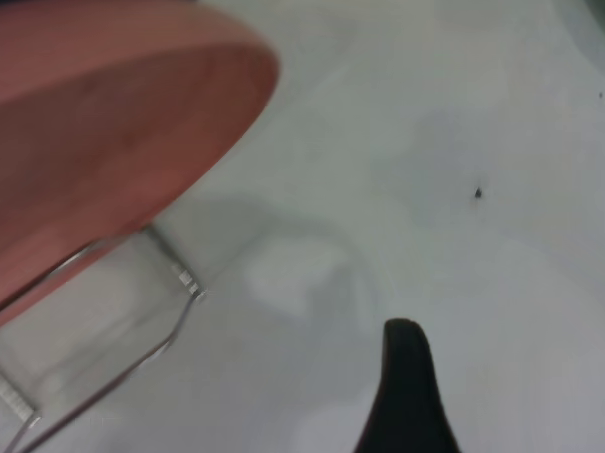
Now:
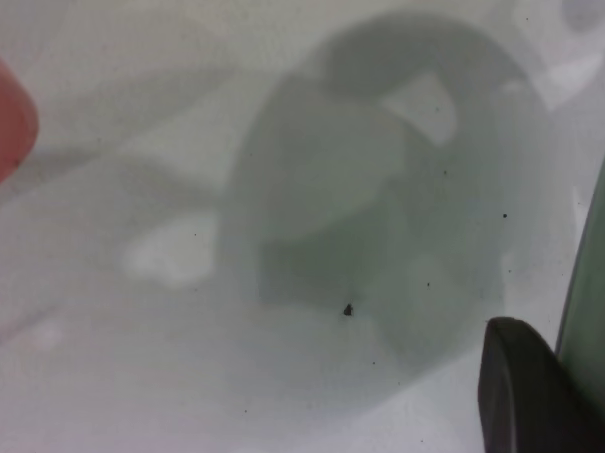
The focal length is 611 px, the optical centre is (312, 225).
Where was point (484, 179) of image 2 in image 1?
[567, 76]
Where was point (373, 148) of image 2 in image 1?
[466, 73]
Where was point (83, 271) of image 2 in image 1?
[277, 205]
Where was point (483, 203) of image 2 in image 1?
[570, 96]
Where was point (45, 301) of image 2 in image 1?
[259, 228]
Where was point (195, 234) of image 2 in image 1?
[345, 166]
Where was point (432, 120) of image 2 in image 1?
[512, 39]
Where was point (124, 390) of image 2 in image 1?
[321, 280]
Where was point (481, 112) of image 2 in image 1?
[554, 21]
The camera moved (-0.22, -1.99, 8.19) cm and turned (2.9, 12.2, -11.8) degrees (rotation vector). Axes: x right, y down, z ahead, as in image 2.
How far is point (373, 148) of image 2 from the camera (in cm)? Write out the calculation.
Same point in image 1: (466, 73)
Lens distortion: small
With the camera's turn undone = (466, 73) rotated by (-2.9, -12.2, 11.8) degrees = (356, 130)
Disparity in y = 130 − 148 = -18 px
Pixels from centre = 130 − 225 = -95 px
Depth = (focal length × move down − pixels from centre × move ahead) / disparity = (611 × (-1.99) − (-95) × 8.19) / (-18) = (-1215.89 − (-778.05)) / (-18) = -437.84 / (-18) = 24.3 cm
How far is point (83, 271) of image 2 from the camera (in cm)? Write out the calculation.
Same point in image 1: (277, 205)
Lens distortion: small
With the camera's turn undone = (277, 205) rotated by (-2.9, -12.2, 11.8) degrees = (146, 215)
Disparity in x = 146 − 83 = 63 px
Pixels from centre = 146 − 312 = -166 px
Depth = (focal length × move right − pixels from centre × move ahead) / disparity = (611 × (-0.22) − (-166) × 8.19) / 63 = (-134.42 − (-1359.54)) / 63 = 1225.12 / 63 = 19.4 cm
